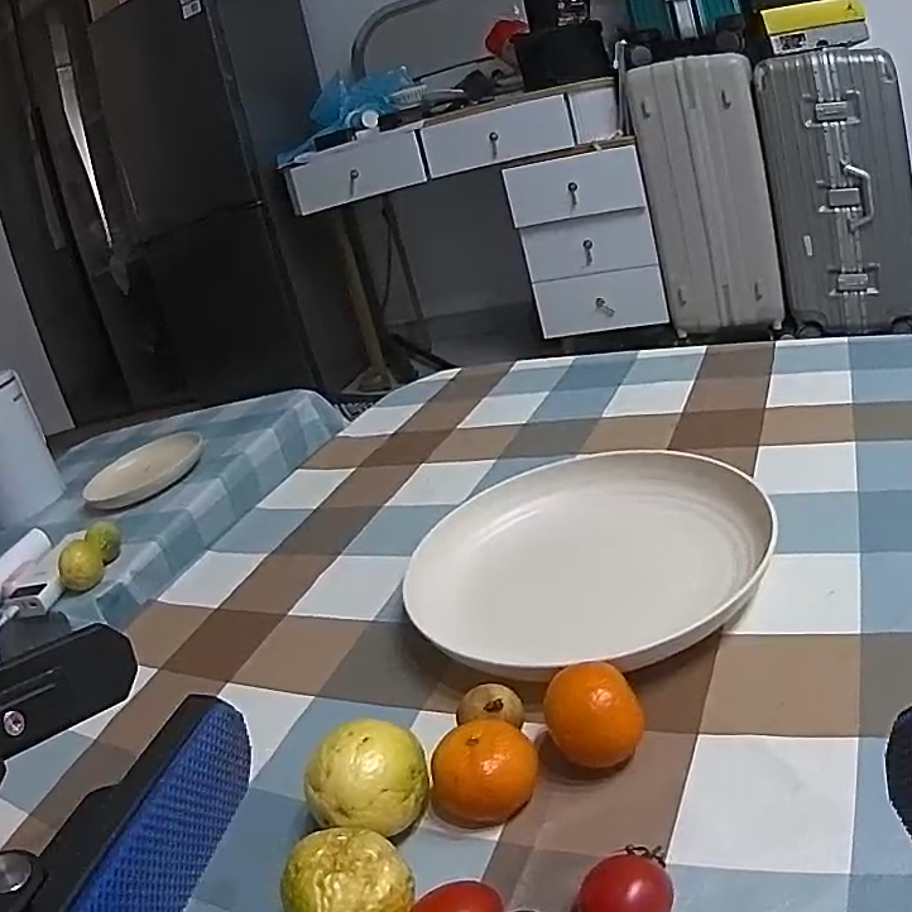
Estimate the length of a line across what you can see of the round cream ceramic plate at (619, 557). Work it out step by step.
Real size ≈ 19.9 cm
Edge pixels: (403, 582), (773, 545)
Apparent size = √((773 - 403)² + (582 - 545)²) = 372 px
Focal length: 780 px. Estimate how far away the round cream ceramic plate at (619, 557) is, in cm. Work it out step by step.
Depth = focal length × real size / apparent size = 780 × 19.9 / 372 = 41.7 cm
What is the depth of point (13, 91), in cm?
205.1
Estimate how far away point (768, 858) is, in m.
0.246
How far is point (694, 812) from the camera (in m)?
0.274
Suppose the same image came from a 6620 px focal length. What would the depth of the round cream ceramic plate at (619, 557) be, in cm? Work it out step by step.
Depth = focal length × real size / apparent size = 6620 × 19.9 / 372 = 354.1 cm
